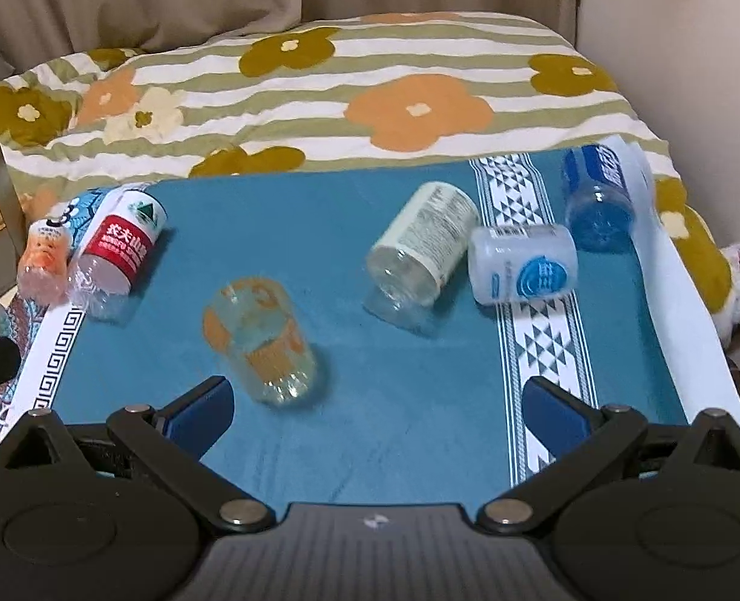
Query: Estimate the camera's range to the spot at pixel (x=615, y=566).
Result: Around 4.2 cm.
Query: quick q: the spot at pixel (x=510, y=395) farther from cam than the spot at pixel (x=587, y=450)? (Y/N)
Result: Y
Query: What is the direct line distance between the spot at pixel (x=615, y=566) and the spot at pixel (x=63, y=117)?
Result: Just about 149.6 cm.
Query: From where the camera is, is the spot at pixel (x=469, y=298) the more distant one compared to the spot at pixel (x=63, y=117)? (Y/N)
Result: N
Query: Is the spot at pixel (x=655, y=378) more than 20 cm from where the picture was taken? (Y/N)
Result: Y
